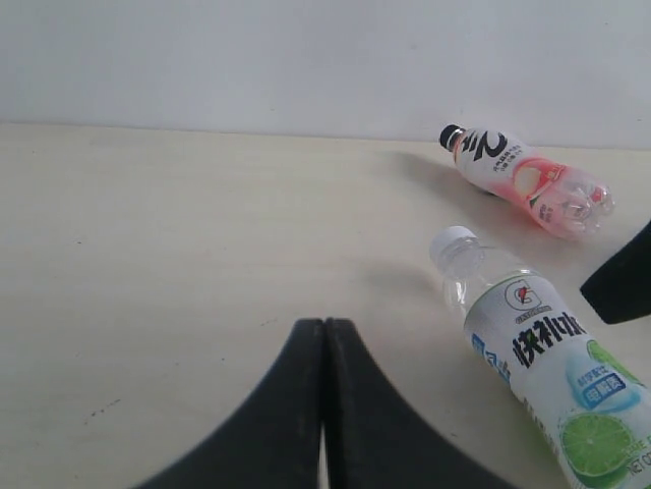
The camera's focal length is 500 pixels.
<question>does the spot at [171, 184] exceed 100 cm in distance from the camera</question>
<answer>no</answer>
